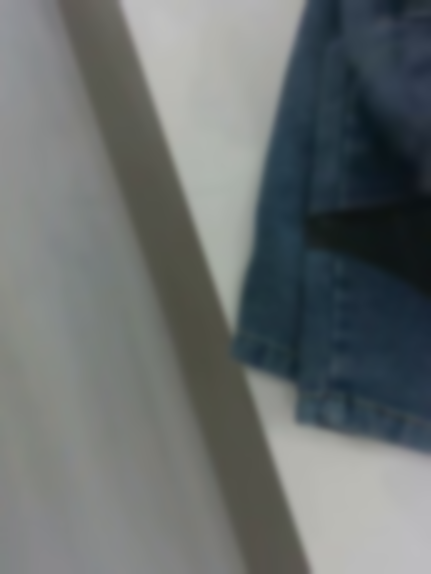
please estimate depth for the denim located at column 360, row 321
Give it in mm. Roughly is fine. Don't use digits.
three hundred thirteen millimetres
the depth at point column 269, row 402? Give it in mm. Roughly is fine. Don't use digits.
three hundred twenty-five millimetres
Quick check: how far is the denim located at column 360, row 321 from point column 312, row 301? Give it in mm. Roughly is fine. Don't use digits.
thirty millimetres
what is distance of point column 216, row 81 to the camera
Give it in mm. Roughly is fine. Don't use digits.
three hundred fifty-four millimetres
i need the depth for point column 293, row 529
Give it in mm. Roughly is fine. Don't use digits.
three hundred twenty millimetres
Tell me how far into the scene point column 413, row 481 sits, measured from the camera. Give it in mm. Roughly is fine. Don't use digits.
three hundred two millimetres
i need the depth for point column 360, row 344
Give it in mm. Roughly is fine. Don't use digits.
three hundred twelve millimetres
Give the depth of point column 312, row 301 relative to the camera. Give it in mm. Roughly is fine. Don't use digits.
three hundred twenty-one millimetres
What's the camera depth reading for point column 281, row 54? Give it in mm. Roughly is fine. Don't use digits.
three hundred forty-seven millimetres
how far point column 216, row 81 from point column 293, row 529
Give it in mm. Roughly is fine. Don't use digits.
two hundred seventy-six millimetres
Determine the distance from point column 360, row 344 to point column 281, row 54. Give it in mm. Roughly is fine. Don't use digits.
one hundred eighty-six millimetres
